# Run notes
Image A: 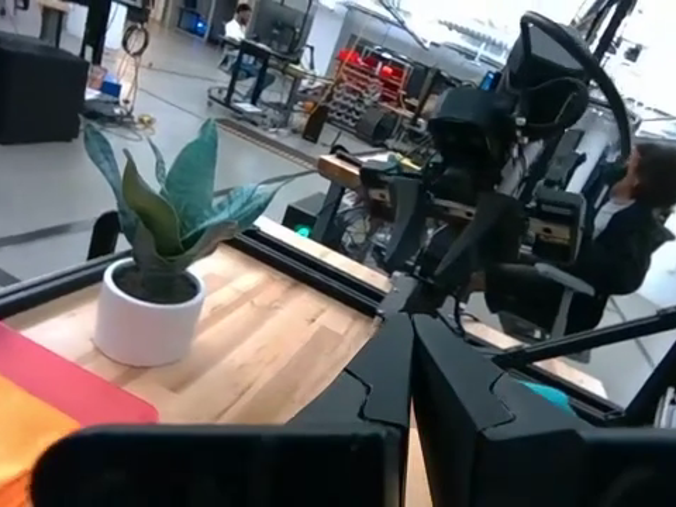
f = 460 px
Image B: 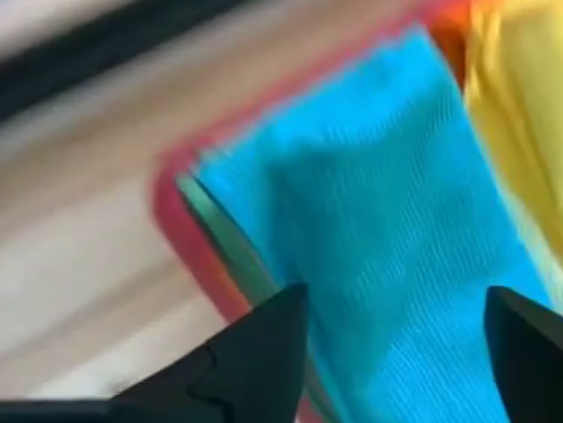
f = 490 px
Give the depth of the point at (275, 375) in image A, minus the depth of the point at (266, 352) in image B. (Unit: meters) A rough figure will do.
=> 0.5 m.
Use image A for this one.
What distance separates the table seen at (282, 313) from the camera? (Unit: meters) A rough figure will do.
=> 0.7 m.
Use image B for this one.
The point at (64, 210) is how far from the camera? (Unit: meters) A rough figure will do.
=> 0.2 m.
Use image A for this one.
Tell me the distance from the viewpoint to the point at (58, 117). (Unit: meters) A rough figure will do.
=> 3.2 m.
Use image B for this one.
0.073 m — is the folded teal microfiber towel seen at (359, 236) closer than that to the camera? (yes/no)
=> No.
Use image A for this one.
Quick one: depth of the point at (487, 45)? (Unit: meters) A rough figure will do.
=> 4.6 m.
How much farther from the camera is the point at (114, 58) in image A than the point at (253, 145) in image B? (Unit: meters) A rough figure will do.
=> 4.0 m.
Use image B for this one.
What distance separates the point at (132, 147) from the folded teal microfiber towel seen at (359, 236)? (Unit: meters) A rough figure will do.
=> 0.1 m.
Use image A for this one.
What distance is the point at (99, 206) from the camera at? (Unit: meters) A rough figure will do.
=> 2.7 m.
